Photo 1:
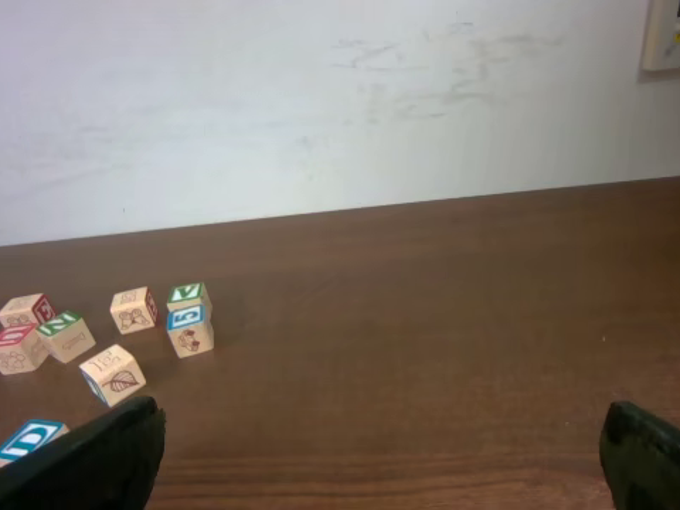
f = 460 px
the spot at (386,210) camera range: 61 centimeters.
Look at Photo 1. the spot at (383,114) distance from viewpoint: 57 centimeters.
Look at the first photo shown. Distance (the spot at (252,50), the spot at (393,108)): 18 centimeters.
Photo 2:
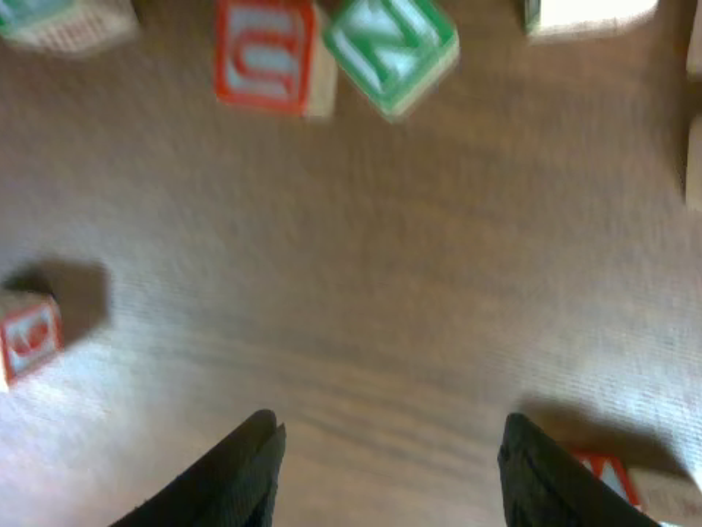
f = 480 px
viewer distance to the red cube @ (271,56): 14 centimeters.
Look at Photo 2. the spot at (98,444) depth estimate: 24 centimeters.
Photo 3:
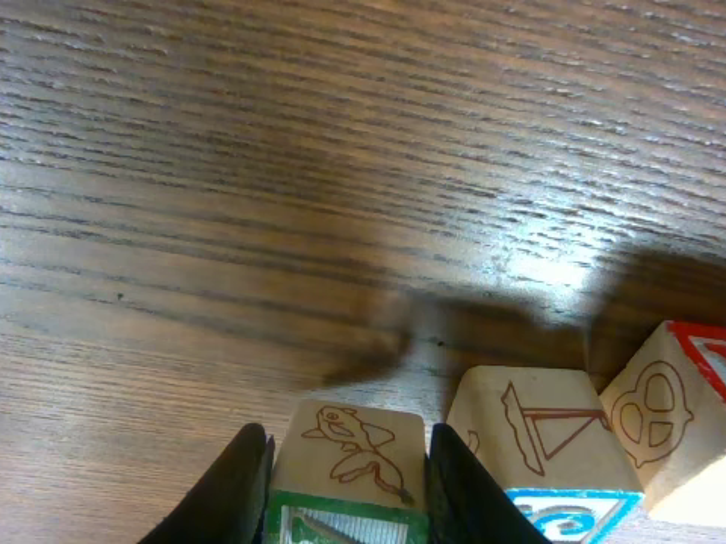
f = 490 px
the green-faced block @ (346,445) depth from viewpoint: 9 centimeters.
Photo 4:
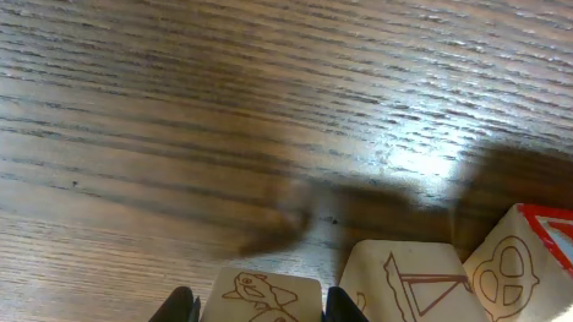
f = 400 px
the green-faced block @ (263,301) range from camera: 9 centimeters.
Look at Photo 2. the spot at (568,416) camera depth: 19 centimeters.
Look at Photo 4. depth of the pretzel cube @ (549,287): 10 centimeters.
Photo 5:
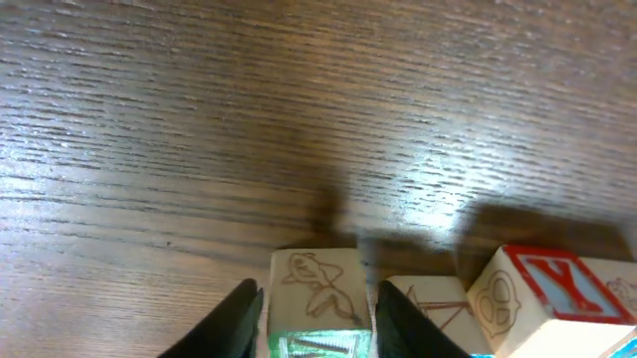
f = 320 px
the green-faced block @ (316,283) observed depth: 10 centimeters.
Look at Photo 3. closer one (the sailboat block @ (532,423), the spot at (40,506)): The sailboat block @ (532,423).
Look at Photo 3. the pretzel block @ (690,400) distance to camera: 10 centimeters.
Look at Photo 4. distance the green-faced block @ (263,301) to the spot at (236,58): 6 centimeters.
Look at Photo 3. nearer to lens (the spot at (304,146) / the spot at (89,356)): The spot at (304,146).
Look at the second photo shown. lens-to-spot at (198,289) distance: 20 centimeters.
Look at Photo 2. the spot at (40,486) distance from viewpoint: 26 centimeters.
